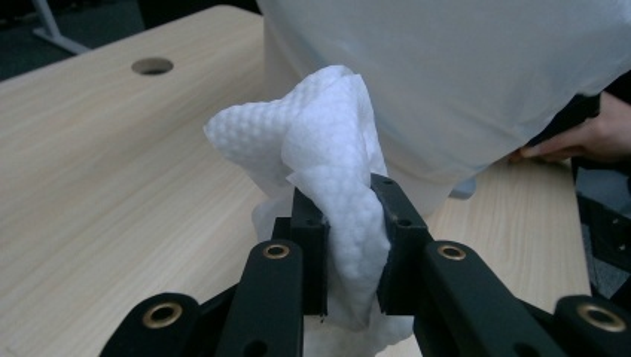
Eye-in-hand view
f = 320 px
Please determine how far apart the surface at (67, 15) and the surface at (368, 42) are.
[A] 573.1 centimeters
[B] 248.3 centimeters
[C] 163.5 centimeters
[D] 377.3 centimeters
[B]
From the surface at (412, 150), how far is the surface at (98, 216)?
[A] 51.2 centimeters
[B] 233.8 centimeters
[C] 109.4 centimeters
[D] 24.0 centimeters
[D]
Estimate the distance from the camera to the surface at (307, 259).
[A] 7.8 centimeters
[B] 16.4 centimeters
[A]
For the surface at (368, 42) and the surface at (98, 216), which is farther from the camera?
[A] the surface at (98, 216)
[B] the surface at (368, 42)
[A]
